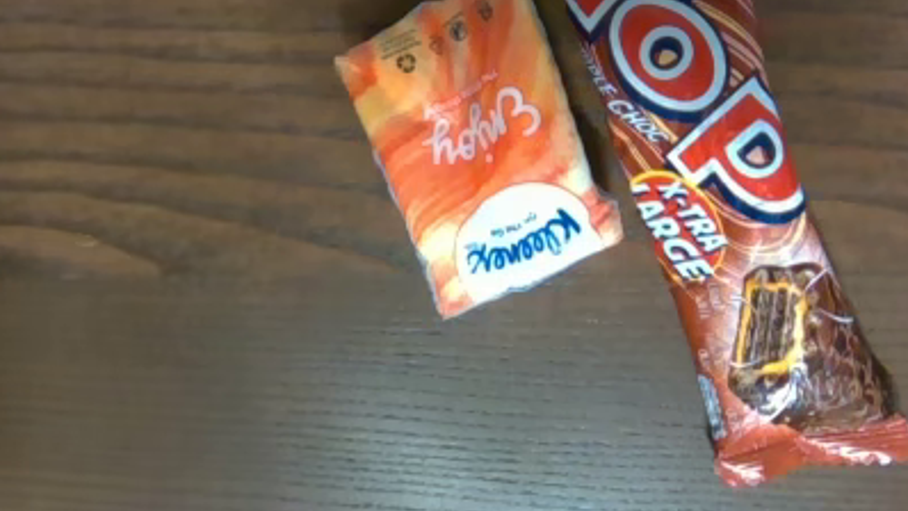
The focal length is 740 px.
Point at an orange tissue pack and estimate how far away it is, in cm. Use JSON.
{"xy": [455, 87], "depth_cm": 18.4}
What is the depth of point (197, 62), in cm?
21.9
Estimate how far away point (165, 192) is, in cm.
22.8
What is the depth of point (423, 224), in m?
0.19
